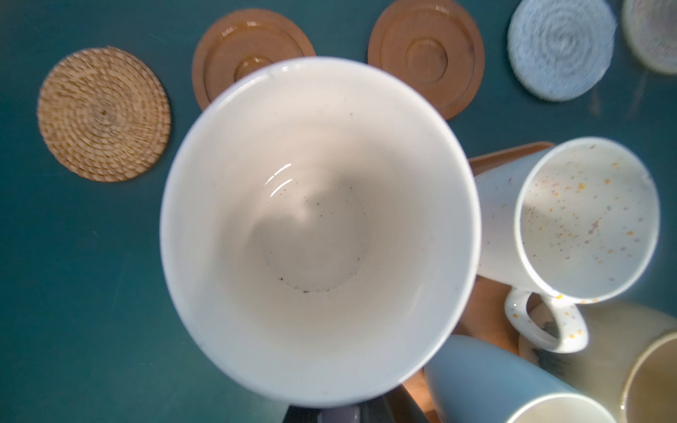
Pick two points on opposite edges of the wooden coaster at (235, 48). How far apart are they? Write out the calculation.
Physical span ≈ 9.7 cm
Edge pixels: (191, 73), (294, 24)
Span in pixels = √((294 − 191)² + (73 − 24)²) = 114 px
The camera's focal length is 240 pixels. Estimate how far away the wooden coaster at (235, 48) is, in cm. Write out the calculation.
Depth = focal length × physical span / span in pixels = 240 × 9.7 / 114 = 20.4 cm
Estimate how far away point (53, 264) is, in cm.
20.7
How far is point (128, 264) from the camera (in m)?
0.211
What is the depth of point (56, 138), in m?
0.200
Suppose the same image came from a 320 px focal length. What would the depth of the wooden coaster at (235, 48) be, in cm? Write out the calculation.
Depth = focal length × physical span / span in pixels = 320 × 9.7 / 114 = 27.2 cm
